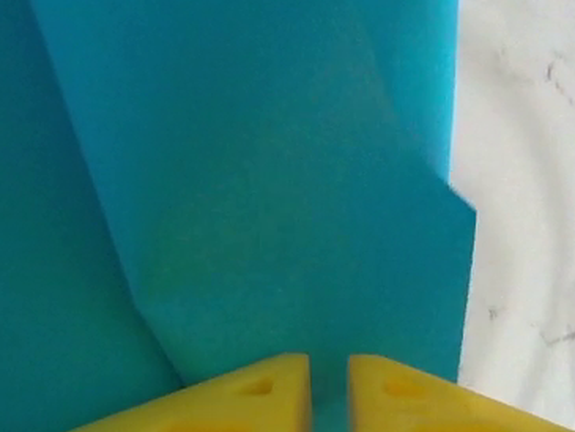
Question: The teal paper at [213, 104] closer than 100 millimeters to the lens?
A. No B. Yes
Answer: B

Question: Estimate how far from the lens point [325, 90] is.
A. 165 millimeters B. 83 millimeters C. 41 millimeters D. 330 millimeters
Answer: B

Question: Which is at a greater distance from the camera, point [100, 27] or point [367, 175]?
A. point [100, 27] B. point [367, 175]
Answer: B

Question: Work out how far point [66, 67] is from the camera's viewpoint.
A. 63 millimeters B. 36 millimeters
Answer: A

Question: How much more distant than point [84, 119] is point [574, 210]?
A. 77 millimeters B. 38 millimeters C. 326 millimeters D. 159 millimeters
Answer: A

Question: What's the distance to point [153, 74] from the camera position?
A. 15 millimeters B. 68 millimeters C. 7 millimeters D. 32 millimeters
Answer: B

Question: Estimate the true distance between point [574, 210] and the teal paper at [213, 104].
A. 329 millimeters B. 104 millimeters C. 585 millimeters D. 185 millimeters
Answer: B

Question: Estimate how far point [153, 74] lies from point [325, 90] in the physical scene.
A. 12 millimeters B. 25 millimeters
Answer: B

